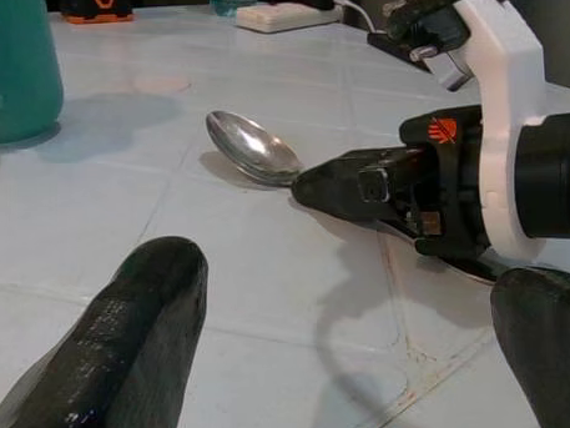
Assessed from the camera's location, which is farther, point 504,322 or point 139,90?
point 139,90

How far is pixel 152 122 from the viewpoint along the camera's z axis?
362 millimetres

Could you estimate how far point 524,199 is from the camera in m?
0.172

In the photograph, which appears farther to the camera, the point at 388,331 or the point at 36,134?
the point at 36,134

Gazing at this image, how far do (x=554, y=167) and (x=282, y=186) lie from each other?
15.1 centimetres

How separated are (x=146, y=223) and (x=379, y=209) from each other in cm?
11.0

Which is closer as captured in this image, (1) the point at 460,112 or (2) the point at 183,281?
(2) the point at 183,281

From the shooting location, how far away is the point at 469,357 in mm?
175

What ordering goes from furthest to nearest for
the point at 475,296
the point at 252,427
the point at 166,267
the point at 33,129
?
the point at 33,129, the point at 475,296, the point at 252,427, the point at 166,267

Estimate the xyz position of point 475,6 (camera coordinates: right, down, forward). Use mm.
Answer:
(63, -68, 165)

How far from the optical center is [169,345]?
0.079 metres

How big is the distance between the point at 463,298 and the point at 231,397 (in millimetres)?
102

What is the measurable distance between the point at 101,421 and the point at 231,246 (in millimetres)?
174

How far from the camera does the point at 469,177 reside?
0.187 meters

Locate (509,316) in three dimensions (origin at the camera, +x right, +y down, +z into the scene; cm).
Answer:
(4.3, 2.0, 9.4)

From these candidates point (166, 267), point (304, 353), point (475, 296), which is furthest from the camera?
point (475, 296)

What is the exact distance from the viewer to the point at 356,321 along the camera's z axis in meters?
0.191

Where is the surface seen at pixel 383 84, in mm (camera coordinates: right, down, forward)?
(94, -123, 483)

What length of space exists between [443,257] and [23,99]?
0.800ft

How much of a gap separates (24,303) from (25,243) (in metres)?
0.042

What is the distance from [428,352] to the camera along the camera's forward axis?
0.177 metres

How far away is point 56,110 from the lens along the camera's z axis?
327 millimetres

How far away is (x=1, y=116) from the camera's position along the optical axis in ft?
0.954
